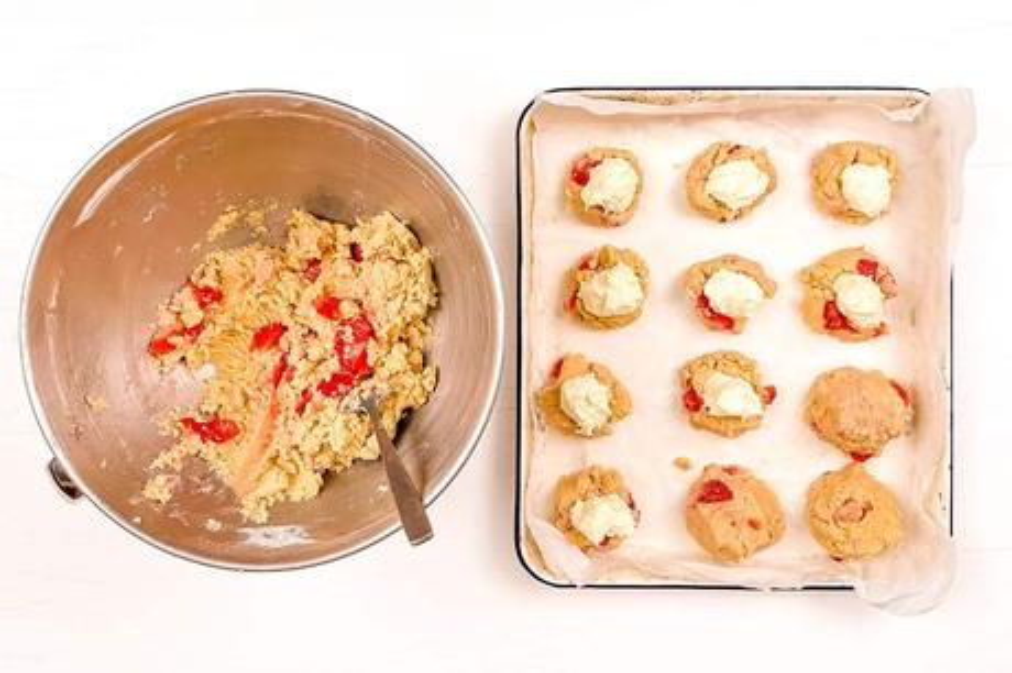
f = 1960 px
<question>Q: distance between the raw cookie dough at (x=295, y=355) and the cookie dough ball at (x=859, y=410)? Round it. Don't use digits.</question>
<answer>Thirty centimetres</answer>
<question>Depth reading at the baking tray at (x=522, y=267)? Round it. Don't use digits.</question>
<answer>One hundred six centimetres</answer>
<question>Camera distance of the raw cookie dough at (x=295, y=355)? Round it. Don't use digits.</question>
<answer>One hundred three centimetres</answer>
